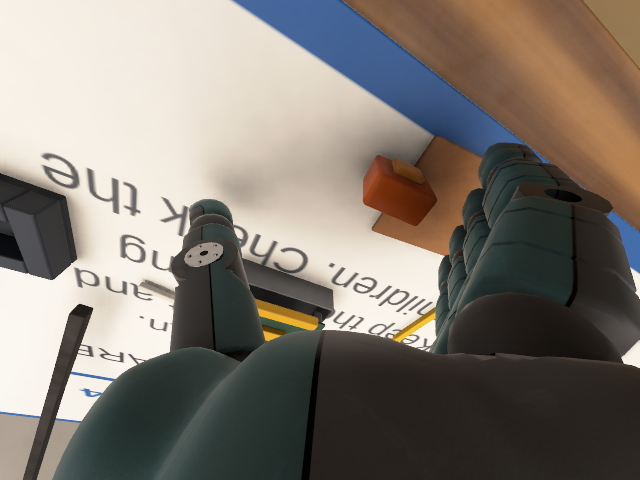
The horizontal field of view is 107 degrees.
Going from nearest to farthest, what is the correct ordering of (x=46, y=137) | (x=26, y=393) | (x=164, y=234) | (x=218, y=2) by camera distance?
(x=218, y=2)
(x=46, y=137)
(x=164, y=234)
(x=26, y=393)

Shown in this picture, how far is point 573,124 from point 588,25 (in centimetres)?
6.1

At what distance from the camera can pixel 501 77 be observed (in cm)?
15.7

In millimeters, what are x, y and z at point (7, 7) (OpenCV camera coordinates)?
(-177, -131, 133)

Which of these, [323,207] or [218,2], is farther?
[323,207]

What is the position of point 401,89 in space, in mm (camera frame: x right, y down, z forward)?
(54, -100, 156)

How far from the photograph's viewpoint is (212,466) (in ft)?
0.075

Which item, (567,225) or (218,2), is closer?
(567,225)

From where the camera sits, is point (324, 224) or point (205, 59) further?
point (324, 224)

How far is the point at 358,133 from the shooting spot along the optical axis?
0.174 m

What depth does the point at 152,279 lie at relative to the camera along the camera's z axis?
0.282 m

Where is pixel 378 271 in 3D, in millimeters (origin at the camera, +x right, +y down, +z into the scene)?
(67, 36, 269)

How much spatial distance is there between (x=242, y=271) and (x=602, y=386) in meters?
0.123

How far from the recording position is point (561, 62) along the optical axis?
0.151 meters

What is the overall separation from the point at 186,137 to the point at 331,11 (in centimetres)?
12.7

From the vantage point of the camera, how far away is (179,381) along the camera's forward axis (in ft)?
0.148

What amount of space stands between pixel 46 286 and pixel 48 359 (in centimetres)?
25.7

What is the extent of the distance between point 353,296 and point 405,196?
17.7 cm

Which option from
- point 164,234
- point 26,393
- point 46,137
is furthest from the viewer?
point 26,393

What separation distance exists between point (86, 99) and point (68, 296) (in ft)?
0.908

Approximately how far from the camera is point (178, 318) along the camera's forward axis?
3.62 inches

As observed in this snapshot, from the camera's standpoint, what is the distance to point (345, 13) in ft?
0.437

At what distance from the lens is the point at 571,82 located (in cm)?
15.8
